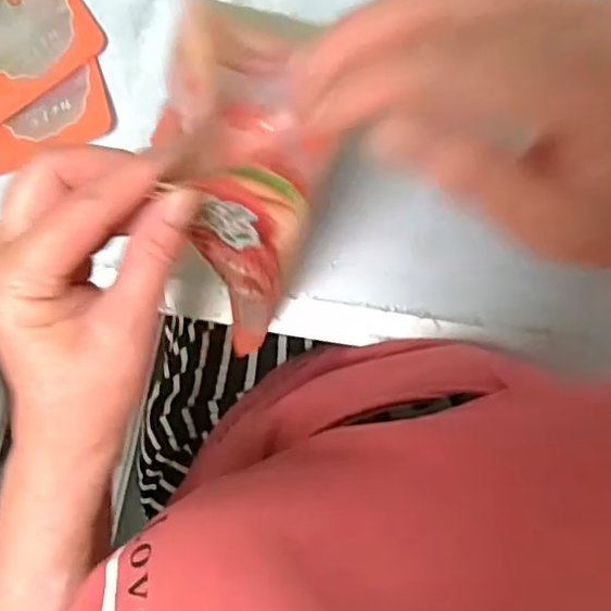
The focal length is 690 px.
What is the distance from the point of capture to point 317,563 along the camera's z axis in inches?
9.69

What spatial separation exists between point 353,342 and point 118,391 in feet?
0.69

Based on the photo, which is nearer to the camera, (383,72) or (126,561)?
(383,72)

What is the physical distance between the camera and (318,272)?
44.3 centimetres

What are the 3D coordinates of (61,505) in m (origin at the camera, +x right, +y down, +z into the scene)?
(-0.101, 0.082, 0.278)

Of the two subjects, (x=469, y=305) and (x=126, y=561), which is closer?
(x=126, y=561)

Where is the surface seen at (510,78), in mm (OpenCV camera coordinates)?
(55, -62, 189)

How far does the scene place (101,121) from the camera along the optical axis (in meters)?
0.44

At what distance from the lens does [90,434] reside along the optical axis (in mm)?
271

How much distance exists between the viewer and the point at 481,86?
0.19 m

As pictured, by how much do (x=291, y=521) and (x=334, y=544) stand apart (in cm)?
2.1

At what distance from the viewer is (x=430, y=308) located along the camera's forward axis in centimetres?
44.5

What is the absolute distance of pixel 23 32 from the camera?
44.8cm

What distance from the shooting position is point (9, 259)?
24.5 centimetres

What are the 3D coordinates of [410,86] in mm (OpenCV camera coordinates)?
(28, -61, 189)

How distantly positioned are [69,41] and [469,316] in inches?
12.65

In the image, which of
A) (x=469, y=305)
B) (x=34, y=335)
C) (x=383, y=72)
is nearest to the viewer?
(x=383, y=72)

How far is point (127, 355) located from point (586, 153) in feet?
0.56

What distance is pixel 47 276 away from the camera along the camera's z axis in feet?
0.80

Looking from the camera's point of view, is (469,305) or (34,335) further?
(469,305)

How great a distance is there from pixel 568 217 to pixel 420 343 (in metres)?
0.24

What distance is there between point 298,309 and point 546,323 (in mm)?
153

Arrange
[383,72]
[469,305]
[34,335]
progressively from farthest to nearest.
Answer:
[469,305]
[34,335]
[383,72]
